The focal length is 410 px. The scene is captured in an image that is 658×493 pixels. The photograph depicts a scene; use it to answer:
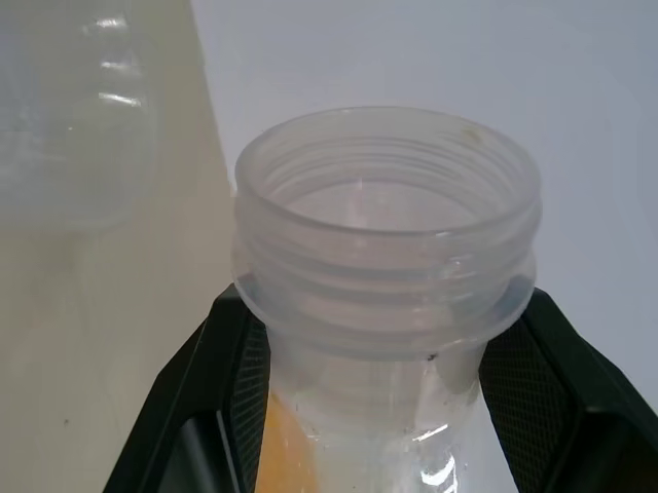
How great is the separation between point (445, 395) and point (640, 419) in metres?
0.033

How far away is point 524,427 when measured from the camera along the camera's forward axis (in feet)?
0.227

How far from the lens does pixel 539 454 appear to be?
0.066 metres

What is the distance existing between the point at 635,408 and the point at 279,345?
0.185 ft

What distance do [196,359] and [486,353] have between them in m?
0.054

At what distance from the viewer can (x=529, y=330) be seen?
0.068m

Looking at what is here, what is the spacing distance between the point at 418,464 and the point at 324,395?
4.9 centimetres

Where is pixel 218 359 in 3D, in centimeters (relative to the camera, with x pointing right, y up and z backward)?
(-1.6, -1.8, -6.3)

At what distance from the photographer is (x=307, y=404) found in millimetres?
85

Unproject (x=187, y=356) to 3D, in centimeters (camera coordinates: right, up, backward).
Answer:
(-2.2, -1.8, -6.4)

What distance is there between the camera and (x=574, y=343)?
0.066 meters

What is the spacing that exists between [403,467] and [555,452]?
0.164ft

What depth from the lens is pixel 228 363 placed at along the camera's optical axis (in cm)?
6.2

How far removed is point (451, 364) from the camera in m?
0.075

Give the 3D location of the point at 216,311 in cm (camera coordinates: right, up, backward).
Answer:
(-1.9, -1.1, -7.0)

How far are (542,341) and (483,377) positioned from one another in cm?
1.9

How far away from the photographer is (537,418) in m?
0.066

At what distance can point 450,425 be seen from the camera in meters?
0.096
